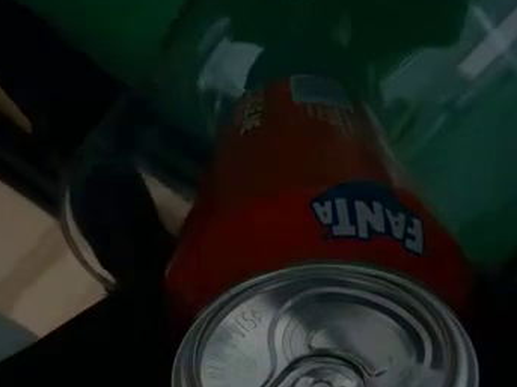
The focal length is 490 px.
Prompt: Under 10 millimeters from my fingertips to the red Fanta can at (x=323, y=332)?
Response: no

